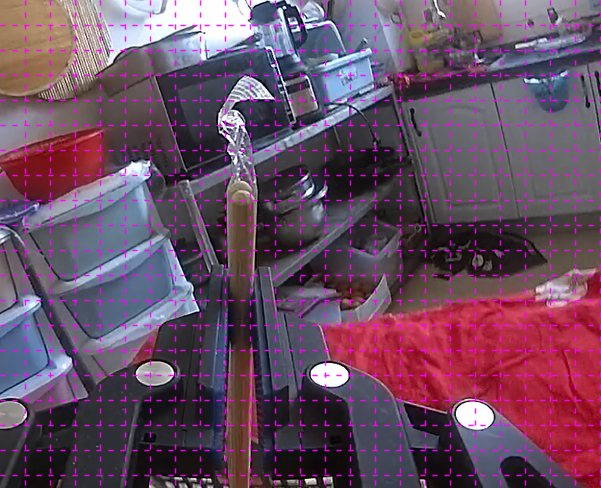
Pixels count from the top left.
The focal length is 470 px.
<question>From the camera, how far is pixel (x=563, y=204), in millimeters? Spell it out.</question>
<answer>One thousand seven hundred forty-seven millimetres.</answer>
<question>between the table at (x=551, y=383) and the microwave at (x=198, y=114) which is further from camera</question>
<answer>The microwave.</answer>
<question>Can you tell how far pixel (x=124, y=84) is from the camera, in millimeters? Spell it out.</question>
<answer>One thousand one hundred ninety-one millimetres.</answer>
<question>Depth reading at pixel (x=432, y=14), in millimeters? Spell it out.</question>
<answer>One thousand eight hundred sixty-nine millimetres.</answer>
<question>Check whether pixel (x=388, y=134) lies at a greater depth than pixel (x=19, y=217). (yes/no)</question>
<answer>Yes.</answer>
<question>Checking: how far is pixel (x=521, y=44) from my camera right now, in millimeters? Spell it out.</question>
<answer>One thousand eight hundred eighty-five millimetres.</answer>
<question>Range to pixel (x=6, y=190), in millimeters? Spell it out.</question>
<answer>One thousand one hundred ten millimetres.</answer>
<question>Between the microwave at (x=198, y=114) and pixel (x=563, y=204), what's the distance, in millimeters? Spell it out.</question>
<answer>One thousand five hundred millimetres.</answer>
